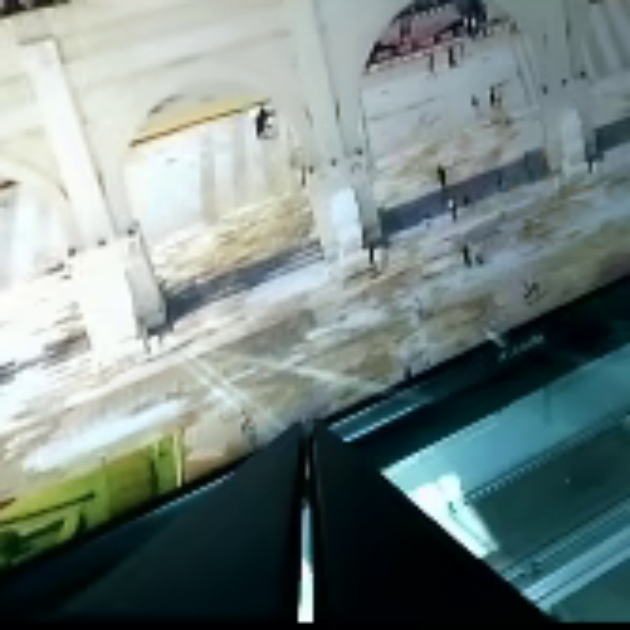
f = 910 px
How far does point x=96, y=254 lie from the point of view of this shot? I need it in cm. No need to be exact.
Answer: 34 cm or so.
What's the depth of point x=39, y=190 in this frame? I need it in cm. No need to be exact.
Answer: Point x=39, y=190 sits about 32 cm away.
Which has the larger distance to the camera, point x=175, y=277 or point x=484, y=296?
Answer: Point x=484, y=296 is the more distant one.
